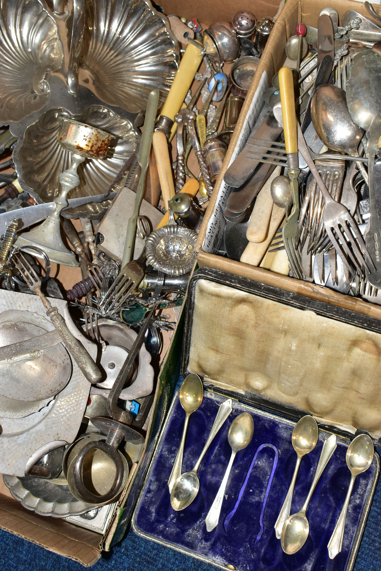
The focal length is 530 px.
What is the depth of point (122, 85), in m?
0.564
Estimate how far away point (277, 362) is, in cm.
43.2
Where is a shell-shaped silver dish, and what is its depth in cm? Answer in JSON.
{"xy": [58, 158], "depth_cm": 55.0}
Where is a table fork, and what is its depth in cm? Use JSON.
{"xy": [291, 166], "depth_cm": 42.1}
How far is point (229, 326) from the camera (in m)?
0.428
